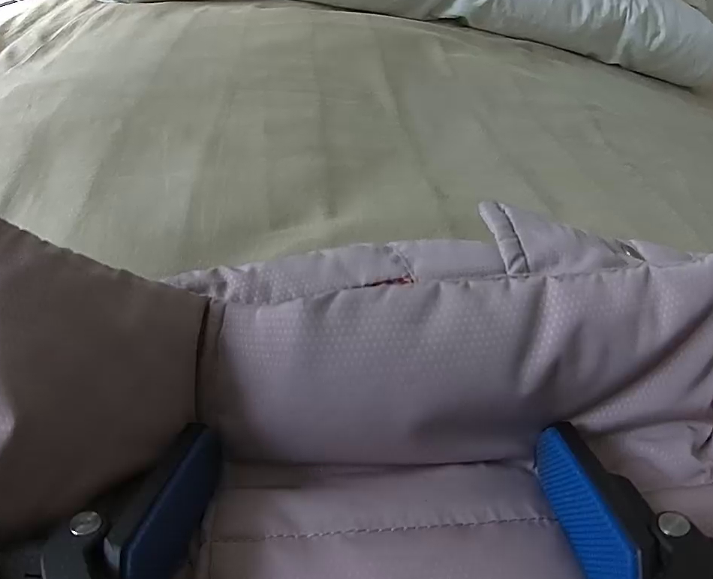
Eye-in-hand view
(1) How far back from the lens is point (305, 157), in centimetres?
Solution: 24.5 centimetres
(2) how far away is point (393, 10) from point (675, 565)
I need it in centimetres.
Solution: 57.7 centimetres
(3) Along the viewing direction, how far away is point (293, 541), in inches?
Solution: 3.9 inches
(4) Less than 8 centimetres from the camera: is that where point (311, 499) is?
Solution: no
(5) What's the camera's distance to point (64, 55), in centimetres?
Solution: 32.1 centimetres
